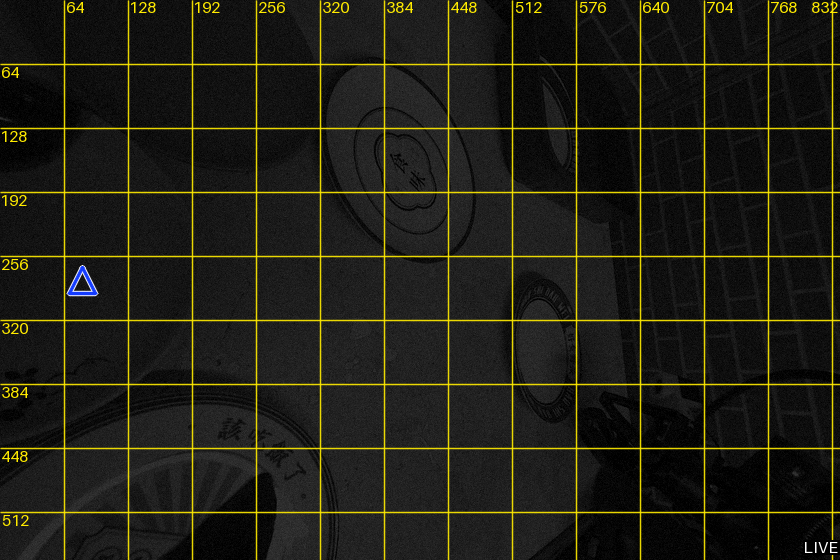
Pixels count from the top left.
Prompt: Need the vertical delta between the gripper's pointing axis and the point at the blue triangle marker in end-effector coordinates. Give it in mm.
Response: Looking through the wrist camera, the vertical separation between the gripper's forward line and the point at the blue triangle marker is 21 mm up.

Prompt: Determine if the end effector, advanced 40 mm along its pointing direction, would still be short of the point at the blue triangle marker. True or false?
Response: true

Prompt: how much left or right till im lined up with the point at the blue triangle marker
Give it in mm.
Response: The off-center distance of the point at the blue triangle marker from the gripper centerline is 177 mm left.

